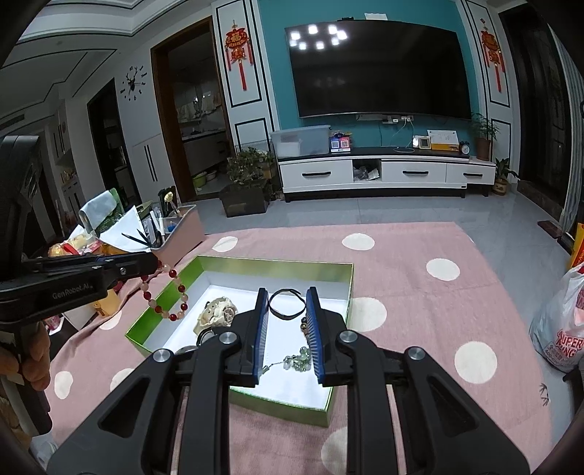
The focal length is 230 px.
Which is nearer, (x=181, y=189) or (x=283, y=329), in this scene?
(x=283, y=329)

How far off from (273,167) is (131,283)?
1721 mm

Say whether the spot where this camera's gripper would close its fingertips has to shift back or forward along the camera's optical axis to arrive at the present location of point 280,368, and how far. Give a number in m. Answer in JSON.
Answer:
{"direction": "forward", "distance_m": 0.120}

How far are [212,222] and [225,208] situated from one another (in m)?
0.171

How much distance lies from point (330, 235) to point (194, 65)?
4232 mm

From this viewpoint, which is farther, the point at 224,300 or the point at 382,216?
the point at 382,216

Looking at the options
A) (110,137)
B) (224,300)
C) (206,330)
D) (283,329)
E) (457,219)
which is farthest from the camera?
(110,137)

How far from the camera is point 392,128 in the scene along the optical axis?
1691 millimetres

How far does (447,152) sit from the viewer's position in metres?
1.491

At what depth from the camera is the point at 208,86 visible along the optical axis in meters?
3.199

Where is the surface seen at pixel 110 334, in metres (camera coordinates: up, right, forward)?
(-0.194, -0.356, 0.309)

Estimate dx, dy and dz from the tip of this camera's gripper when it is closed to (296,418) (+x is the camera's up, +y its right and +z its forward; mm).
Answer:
(-143, 7, 41)

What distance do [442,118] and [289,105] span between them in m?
1.438

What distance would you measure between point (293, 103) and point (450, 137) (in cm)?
150.4

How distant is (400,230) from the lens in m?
0.479

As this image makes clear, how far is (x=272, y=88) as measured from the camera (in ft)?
5.635

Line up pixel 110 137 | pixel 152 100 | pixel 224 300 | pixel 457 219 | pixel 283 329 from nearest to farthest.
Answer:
pixel 283 329 → pixel 224 300 → pixel 457 219 → pixel 152 100 → pixel 110 137

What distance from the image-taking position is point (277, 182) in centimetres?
202.9

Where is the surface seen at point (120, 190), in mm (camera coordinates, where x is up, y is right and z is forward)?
(824, -2959, 3091)

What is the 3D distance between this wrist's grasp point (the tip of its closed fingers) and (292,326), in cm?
20.3

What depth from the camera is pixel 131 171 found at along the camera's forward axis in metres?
2.488

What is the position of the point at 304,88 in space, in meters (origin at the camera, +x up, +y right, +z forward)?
(1.294, 0.133, 1.643)

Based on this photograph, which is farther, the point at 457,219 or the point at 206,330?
the point at 457,219

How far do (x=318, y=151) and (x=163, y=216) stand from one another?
4.658ft

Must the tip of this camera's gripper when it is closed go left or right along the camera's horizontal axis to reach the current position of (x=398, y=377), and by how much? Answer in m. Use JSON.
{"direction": "right", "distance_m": 0.036}

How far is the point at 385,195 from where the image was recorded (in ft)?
5.772

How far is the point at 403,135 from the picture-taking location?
66.72 inches
